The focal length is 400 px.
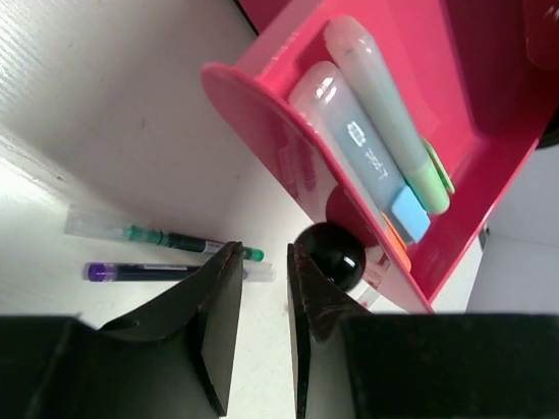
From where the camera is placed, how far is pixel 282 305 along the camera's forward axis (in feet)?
1.112

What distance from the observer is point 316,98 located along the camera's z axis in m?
0.136

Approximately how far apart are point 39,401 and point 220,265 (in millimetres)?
81

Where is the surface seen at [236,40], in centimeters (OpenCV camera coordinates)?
(-2.8, -11.1, 26.0)

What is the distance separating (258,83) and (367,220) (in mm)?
55

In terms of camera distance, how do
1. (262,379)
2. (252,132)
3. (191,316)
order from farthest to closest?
(262,379), (252,132), (191,316)

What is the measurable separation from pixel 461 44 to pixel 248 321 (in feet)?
0.765

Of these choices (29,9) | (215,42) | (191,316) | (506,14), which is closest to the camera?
(191,316)

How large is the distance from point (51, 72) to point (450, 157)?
211 millimetres

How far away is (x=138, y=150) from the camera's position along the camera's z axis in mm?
219

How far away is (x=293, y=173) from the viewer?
0.132m

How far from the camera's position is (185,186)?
24.7 cm

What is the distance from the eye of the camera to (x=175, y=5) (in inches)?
8.76

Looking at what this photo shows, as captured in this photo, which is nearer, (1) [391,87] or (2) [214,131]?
(1) [391,87]

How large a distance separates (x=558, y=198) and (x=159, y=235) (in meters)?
0.730

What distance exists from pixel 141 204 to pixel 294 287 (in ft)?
0.467

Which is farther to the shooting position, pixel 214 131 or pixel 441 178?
pixel 214 131

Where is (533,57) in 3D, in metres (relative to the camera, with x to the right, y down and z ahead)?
(0.142, -0.085, 0.221)

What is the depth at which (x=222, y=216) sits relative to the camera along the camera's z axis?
0.894 feet

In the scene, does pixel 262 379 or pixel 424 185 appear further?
pixel 262 379

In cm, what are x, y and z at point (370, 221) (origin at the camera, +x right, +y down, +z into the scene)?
(2.8, 0.4, 12.3)

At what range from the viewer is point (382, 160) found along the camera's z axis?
0.553 feet

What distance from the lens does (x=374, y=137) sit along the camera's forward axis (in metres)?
0.161
